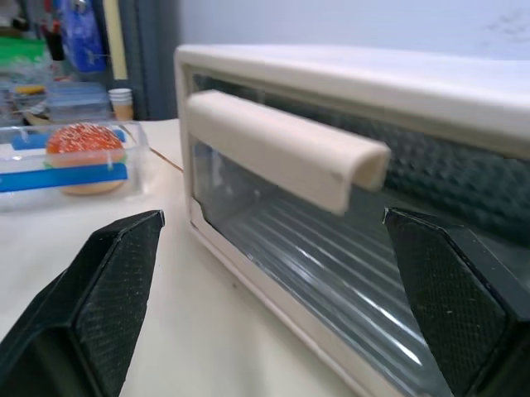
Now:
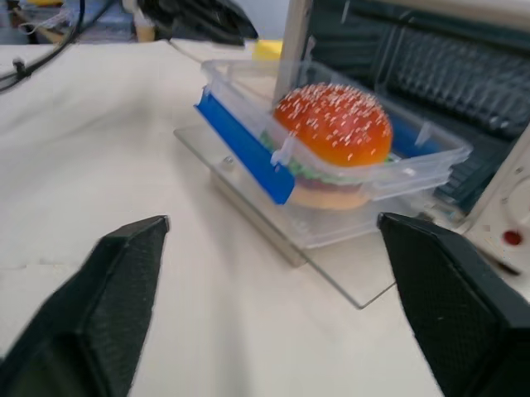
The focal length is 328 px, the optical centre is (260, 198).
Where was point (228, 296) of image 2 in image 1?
out of view
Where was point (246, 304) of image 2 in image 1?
out of view
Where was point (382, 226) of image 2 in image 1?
on the gripper
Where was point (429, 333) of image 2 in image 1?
on the gripper
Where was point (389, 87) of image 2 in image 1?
hidden
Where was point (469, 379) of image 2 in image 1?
on the gripper
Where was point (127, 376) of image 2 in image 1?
on the gripper
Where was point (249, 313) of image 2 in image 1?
out of view
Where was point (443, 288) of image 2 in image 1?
on the gripper
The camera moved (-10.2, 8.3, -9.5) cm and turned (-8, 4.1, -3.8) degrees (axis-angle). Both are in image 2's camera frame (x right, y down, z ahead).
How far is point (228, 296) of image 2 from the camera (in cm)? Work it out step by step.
Same point in image 1: out of view, so can't triangulate
Depth ~ 21.9 cm
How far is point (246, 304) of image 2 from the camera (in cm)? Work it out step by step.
Same point in image 1: out of view, so can't triangulate
Depth ~ 21.5 cm
